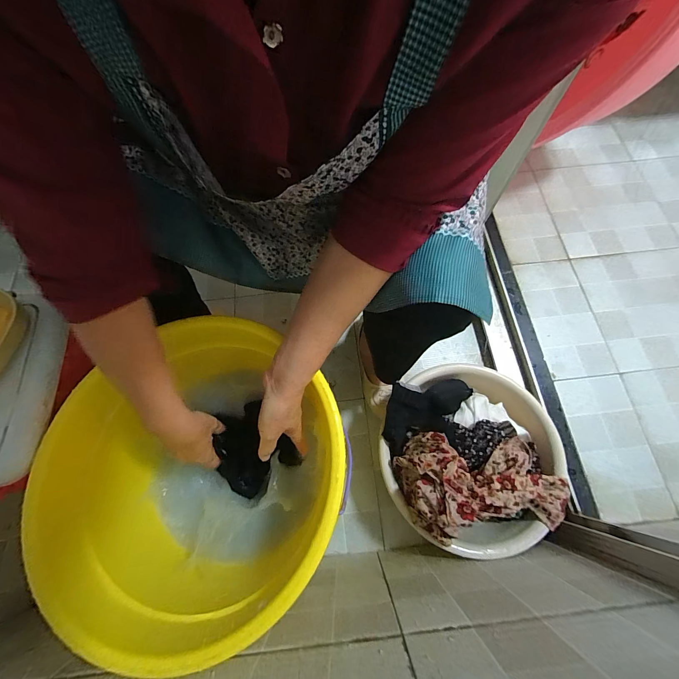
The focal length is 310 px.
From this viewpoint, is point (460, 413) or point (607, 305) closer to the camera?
point (460, 413)

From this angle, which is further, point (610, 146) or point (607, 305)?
point (610, 146)

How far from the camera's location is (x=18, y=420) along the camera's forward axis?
0.367 metres

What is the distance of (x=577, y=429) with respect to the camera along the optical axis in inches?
25.37

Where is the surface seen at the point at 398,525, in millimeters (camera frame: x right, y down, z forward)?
(117, 372, 609)

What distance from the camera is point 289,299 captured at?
79.7 cm

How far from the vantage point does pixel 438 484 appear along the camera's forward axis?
0.462 m

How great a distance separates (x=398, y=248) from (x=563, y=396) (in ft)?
2.002

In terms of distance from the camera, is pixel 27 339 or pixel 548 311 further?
pixel 548 311

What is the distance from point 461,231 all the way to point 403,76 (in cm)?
16.0

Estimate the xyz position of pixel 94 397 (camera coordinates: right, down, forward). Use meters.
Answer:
(-0.334, 0.079, 0.418)

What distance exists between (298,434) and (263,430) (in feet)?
0.216

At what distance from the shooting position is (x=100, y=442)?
42.7 cm

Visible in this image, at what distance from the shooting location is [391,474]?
1.776 ft

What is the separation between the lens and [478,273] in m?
0.309

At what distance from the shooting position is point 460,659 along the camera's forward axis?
0.284 meters

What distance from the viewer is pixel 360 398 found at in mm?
709

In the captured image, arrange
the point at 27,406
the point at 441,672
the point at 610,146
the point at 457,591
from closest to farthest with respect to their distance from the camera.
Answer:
the point at 441,672
the point at 27,406
the point at 457,591
the point at 610,146

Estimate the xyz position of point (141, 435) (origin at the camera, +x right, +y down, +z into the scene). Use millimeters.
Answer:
(-320, 155, 492)

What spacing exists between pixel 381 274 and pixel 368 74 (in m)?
0.163

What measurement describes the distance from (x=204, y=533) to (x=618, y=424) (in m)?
0.825

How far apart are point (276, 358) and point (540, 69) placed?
1.053 feet

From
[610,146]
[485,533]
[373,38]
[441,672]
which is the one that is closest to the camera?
[373,38]
